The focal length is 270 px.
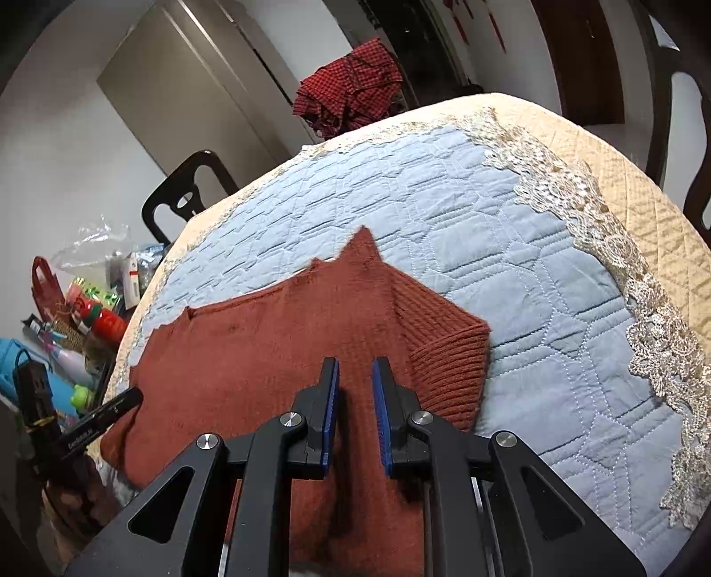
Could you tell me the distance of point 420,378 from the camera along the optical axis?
0.118 m

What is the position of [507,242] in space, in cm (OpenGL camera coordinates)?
(10.2, 3.7, -15.9)

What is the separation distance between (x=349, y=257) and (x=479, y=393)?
0.425 feet

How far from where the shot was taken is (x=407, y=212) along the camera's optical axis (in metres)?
0.226

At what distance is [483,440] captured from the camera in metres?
0.068

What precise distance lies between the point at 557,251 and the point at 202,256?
18.86 inches

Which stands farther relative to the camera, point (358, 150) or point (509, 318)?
point (358, 150)

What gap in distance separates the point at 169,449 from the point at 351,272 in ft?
0.646

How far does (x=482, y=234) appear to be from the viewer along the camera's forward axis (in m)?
0.173

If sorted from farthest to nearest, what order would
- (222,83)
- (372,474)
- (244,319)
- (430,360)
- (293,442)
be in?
(222,83), (244,319), (430,360), (372,474), (293,442)

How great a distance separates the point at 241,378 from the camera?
0.170 meters

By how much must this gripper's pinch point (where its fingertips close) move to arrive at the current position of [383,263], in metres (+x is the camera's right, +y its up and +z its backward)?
(0.018, 0.058, -0.046)

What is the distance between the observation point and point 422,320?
0.140m

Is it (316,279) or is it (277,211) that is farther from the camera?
(277,211)

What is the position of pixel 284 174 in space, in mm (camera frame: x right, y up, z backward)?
(-137, 243, -487)

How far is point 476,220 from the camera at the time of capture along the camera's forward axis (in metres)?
0.183

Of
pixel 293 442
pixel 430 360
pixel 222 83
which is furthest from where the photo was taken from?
pixel 222 83

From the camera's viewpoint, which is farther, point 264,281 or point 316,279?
point 264,281

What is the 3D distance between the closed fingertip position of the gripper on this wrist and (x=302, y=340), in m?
0.051

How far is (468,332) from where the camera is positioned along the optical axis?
0.396 ft

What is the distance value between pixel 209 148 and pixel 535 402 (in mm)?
1357

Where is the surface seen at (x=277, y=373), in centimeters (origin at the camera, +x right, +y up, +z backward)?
(-4.7, -4.6, -15.9)

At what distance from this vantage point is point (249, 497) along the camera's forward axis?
47 mm

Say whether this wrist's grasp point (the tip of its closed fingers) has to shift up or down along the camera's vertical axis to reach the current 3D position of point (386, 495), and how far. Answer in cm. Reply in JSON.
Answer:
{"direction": "down", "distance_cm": 4.2}

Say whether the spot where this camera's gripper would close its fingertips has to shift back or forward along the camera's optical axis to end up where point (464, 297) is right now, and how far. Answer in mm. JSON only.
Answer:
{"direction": "forward", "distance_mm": 22}

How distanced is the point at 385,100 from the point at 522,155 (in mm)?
904

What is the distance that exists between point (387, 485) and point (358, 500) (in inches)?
0.56
